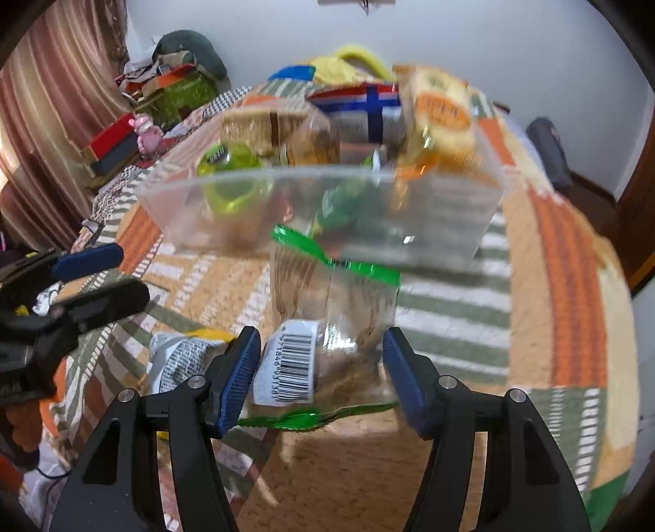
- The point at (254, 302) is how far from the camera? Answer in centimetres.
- ~15.9 centimetres
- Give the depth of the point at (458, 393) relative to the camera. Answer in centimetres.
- ~6.6 centimetres
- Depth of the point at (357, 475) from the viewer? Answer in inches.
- ~3.6 inches
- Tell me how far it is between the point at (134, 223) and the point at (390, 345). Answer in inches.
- ~13.2 inches
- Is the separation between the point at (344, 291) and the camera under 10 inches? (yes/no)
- yes
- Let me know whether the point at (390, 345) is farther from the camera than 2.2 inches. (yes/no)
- yes
